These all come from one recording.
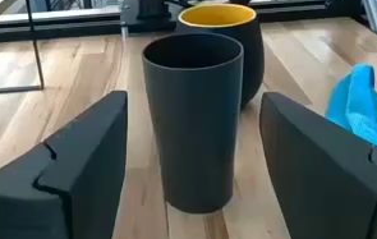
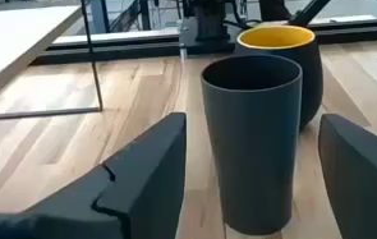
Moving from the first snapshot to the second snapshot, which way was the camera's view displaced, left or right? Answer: Left.
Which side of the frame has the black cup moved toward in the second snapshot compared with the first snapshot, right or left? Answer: Right.
